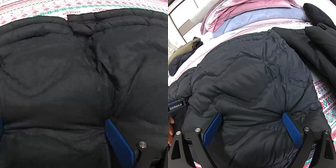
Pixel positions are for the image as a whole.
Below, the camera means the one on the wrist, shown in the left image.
### What's the distance to the patterned bedspread at [50, 9] from the camera position? Use a full sentence.
Measured from the camera, the patterned bedspread at [50, 9] is 22.5 centimeters away.

### What is the distance between the camera and the point at [34, 104]? Use a full sentence.
From where the picture was taken, the point at [34, 104] is about 10.3 centimeters away.

### depth of the puffy jacket at [57, 84]
Use a full sentence.
The puffy jacket at [57, 84] is at a depth of 11.5 centimeters.

### Find the distance between the point at [59, 46] and the camera. Use a full sentence.
The camera sees the point at [59, 46] at a depth of 13.6 centimeters.

### I'd like the distance from the camera to the point at [62, 120]. Use a full sentence.
The depth of the point at [62, 120] is 10.6 centimeters.

